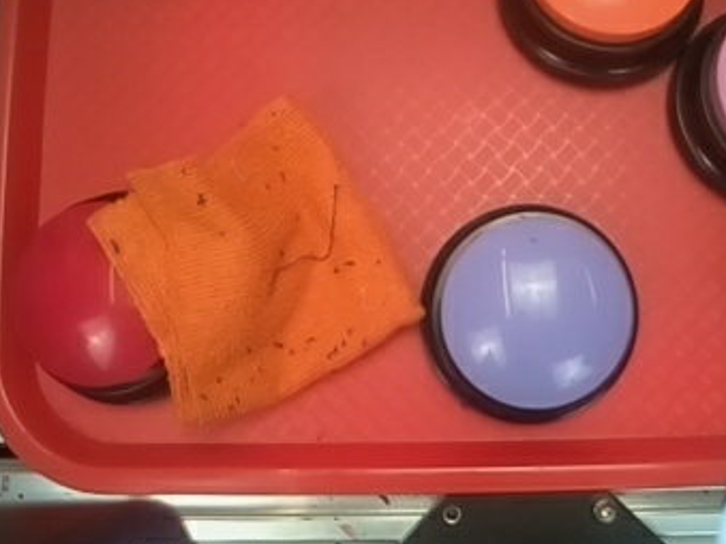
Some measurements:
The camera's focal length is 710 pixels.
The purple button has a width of 79 mm.
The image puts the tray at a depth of 297 mm.
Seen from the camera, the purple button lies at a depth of 260 mm.
